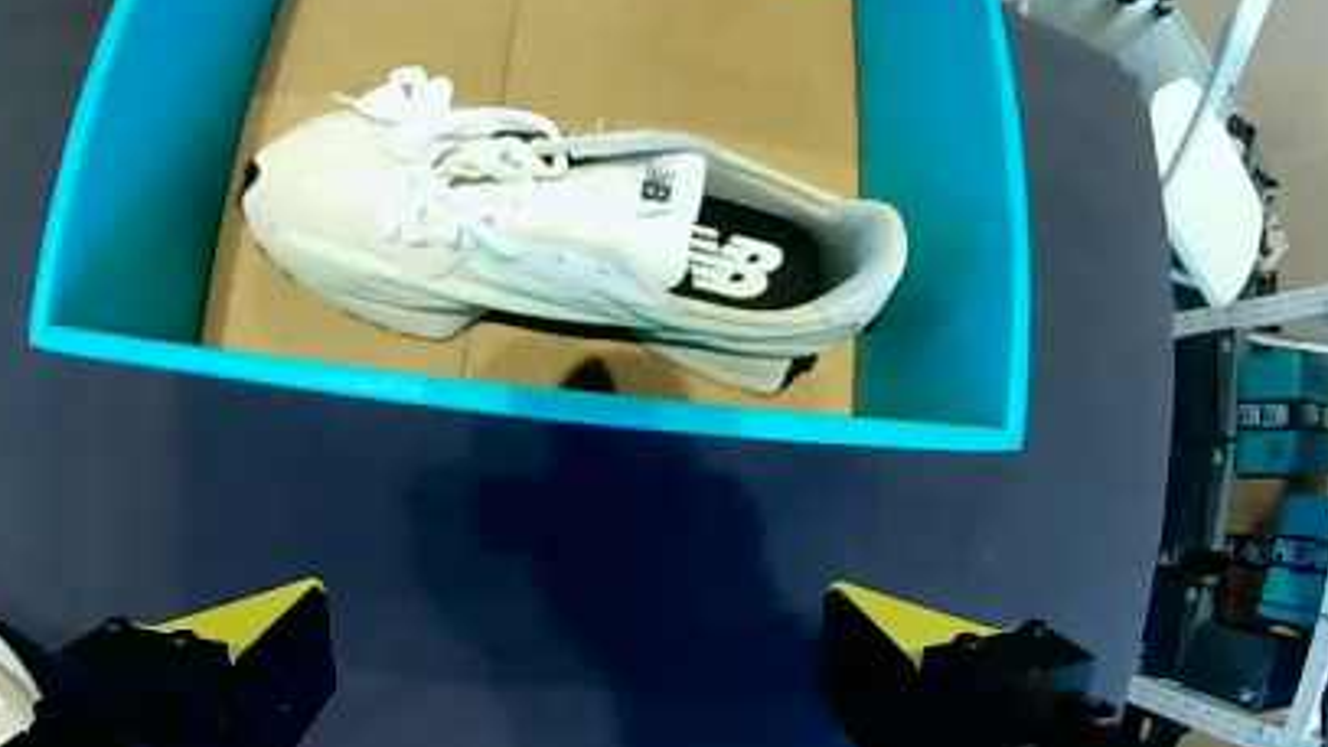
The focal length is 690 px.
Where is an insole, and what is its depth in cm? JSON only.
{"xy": [752, 259], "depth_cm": 31.1}
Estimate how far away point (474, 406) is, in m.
0.205
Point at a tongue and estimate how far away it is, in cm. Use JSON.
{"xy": [631, 210], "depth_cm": 24.2}
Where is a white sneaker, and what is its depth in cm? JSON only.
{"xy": [425, 213], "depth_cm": 25.9}
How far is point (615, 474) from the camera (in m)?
0.345
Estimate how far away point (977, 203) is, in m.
0.257
